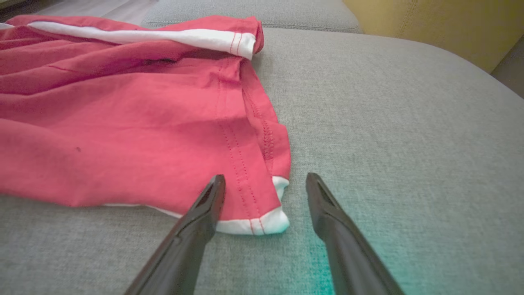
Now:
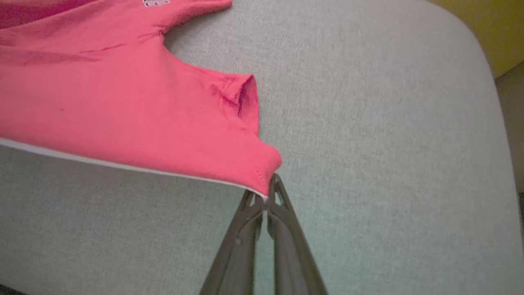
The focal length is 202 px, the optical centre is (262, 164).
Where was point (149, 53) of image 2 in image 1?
[170, 77]
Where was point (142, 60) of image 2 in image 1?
[163, 83]
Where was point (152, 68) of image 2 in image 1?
[179, 88]
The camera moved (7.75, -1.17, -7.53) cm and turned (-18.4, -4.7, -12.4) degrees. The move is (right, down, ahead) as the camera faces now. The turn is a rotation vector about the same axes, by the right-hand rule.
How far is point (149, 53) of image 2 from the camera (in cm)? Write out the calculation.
In image 1: (170, 77)
Lens distortion: small
Corrected for the turn = (170, 77) rotated by (18.4, 4.7, 12.4) degrees = (202, -32)
Disparity in y = -32 − 53 = -85 px
Pixels from centre = -32 − 164 = -196 px
Depth = (focal length × move down − pixels from centre × move ahead) / disparity = (202 × (-1.17) − (-196) × (-7.53)) / (-85) = (-236.34 − 1475.88) / (-85) = -1712.22 / (-85) = 20.1 cm
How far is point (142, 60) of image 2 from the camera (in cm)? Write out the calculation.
In image 1: (163, 83)
Lens distortion: small
Corrected for the turn = (163, 83) rotated by (18.4, 4.7, 12.4) degrees = (194, -25)
Disparity in y = -25 − 60 = -85 px
Pixels from centre = -25 − 164 = -189 px
Depth = (focal length × move down − pixels from centre × move ahead) / disparity = (202 × (-1.17) − (-189) × (-7.53)) / (-85) = (-236.34 − 1423.17) / (-85) = -1659.51 / (-85) = 19.5 cm
